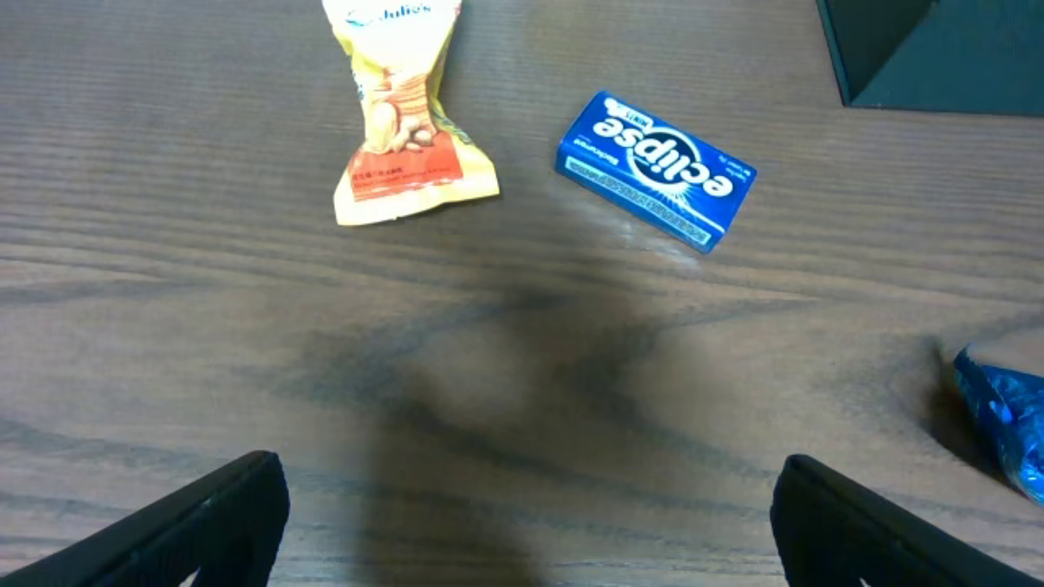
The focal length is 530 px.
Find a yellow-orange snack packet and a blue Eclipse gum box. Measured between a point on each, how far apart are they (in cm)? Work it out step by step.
Yellow-orange snack packet: at (418, 168), depth ~ 21.0 cm
Blue Eclipse gum box: at (637, 160), depth ~ 21.6 cm
Offset across the image ~ 8.8 cm
Depth offset = 21.6 - 21.0 = 0.6 cm
Distance = sqrt(offset across the image**2 + depth offset**2) = sqrt(8.8**2 + 0.6**2) = 8.8 cm
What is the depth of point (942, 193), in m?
0.244
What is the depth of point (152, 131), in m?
0.239
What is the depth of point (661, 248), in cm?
22.7
